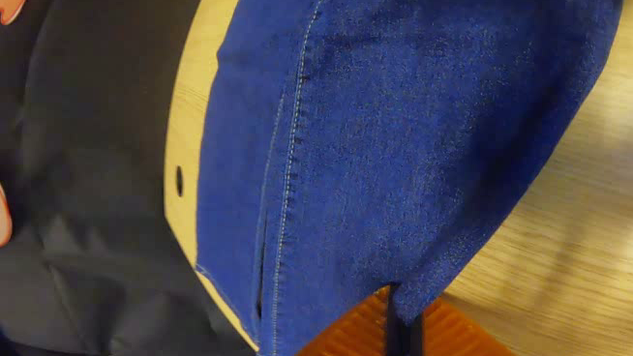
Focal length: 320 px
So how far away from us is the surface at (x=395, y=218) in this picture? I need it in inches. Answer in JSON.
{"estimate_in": 5.5}
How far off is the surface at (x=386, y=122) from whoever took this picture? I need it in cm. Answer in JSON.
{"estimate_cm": 14.0}
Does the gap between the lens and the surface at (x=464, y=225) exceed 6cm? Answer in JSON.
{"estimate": true}
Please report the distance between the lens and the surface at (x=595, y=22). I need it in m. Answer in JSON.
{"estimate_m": 0.063}
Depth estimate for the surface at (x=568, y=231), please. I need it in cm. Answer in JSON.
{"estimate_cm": 8.5}
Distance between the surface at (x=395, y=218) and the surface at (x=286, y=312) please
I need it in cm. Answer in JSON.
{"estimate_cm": 14.2}
